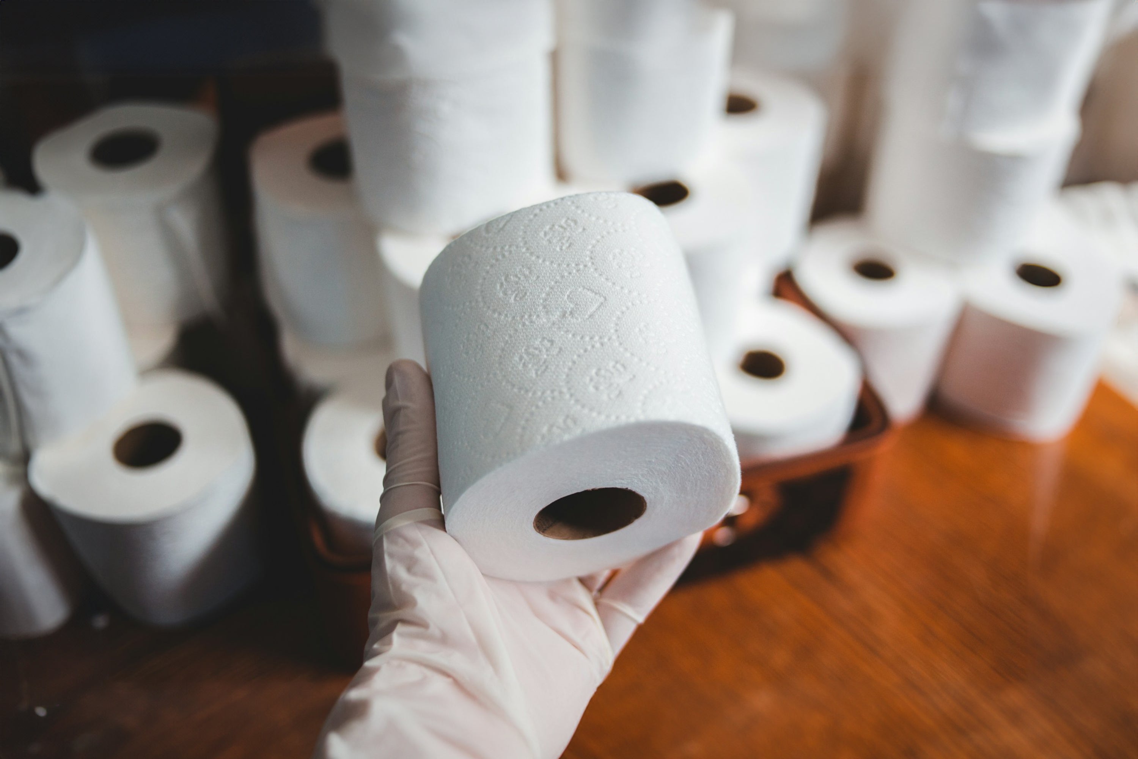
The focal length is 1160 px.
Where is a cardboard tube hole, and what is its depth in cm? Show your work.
Pixel: (590, 513)
Endpoints: (534, 526), (645, 502)
Apparent span = sqrt((645 - 534)**2 + (526 - 502)**2) = 114 px
Actual span ~ 4.2 cm
Depth = focal length * actual span / apparent span = 1160 * 4.2 / 114 = 42.7 cm
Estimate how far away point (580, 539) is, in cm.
42.1
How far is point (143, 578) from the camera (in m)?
0.55
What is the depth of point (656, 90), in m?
0.55
